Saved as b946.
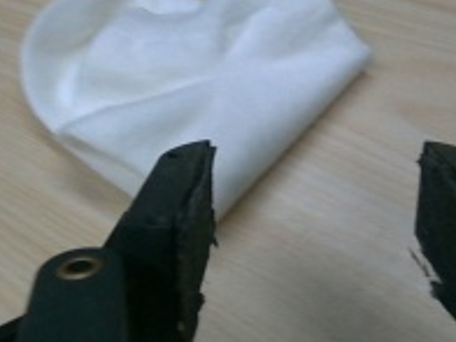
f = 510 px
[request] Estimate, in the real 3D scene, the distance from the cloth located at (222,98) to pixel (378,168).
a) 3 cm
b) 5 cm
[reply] b
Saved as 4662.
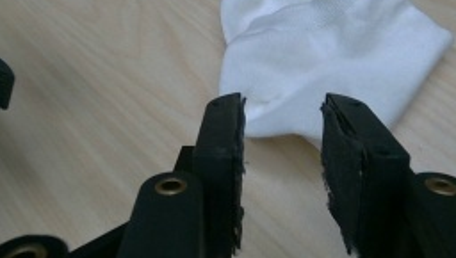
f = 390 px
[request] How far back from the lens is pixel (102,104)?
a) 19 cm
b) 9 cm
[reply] a
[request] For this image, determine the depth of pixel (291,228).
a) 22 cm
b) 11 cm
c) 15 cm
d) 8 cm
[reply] c
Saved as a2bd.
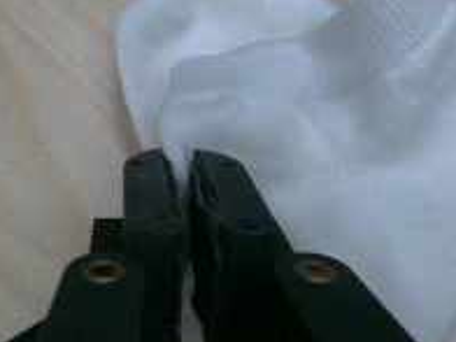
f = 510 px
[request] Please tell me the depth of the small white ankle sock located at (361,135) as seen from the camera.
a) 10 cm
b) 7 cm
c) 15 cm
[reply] a
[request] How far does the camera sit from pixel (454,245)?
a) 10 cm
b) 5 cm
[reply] a
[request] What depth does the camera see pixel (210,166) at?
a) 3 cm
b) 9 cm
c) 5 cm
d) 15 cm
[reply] b
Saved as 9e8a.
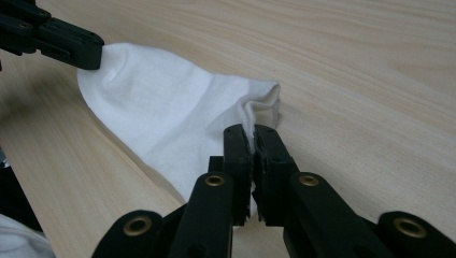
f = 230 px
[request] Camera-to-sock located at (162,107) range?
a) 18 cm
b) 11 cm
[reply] a
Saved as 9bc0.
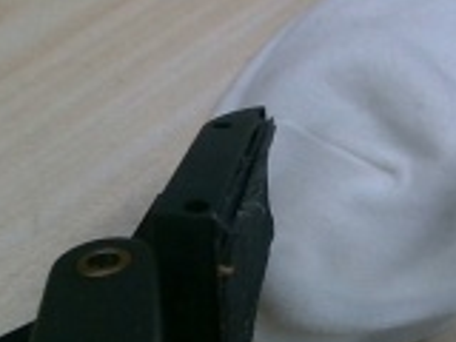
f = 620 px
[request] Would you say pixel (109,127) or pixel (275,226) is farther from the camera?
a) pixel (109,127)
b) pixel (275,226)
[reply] a
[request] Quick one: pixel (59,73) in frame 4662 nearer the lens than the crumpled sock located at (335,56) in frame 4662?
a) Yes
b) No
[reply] b
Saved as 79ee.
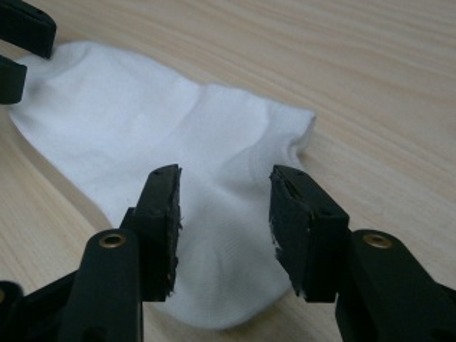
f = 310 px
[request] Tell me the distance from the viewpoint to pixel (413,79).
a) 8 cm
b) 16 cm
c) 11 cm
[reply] b
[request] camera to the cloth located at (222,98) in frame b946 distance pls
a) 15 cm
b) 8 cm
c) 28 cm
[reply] a
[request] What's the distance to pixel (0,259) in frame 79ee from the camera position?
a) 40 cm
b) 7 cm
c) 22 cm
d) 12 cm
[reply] d
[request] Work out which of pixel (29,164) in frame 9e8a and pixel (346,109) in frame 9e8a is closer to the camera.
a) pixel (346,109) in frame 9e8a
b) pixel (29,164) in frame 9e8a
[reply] a
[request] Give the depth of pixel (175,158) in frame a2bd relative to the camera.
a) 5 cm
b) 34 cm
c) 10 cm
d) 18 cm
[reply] c
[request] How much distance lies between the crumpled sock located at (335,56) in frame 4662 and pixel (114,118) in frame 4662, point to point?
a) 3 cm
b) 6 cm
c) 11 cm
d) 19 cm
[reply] c
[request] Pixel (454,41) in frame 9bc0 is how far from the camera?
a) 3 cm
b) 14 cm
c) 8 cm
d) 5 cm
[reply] b
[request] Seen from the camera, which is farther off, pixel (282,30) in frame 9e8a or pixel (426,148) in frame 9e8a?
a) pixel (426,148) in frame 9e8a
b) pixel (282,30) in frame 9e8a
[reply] b
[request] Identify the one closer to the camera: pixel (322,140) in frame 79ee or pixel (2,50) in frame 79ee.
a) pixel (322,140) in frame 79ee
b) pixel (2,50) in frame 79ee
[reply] a
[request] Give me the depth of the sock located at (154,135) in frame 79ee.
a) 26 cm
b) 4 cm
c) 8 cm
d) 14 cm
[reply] d
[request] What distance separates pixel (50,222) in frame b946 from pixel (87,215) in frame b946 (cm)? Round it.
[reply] 1 cm.
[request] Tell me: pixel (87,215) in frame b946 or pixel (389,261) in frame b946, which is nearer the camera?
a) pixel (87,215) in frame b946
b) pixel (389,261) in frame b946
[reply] b
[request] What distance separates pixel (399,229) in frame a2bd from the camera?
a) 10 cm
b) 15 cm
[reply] a
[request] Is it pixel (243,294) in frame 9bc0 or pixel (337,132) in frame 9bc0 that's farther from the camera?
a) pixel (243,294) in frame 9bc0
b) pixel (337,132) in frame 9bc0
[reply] b
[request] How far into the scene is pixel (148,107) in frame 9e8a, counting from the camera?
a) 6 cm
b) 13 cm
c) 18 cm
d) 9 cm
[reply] c
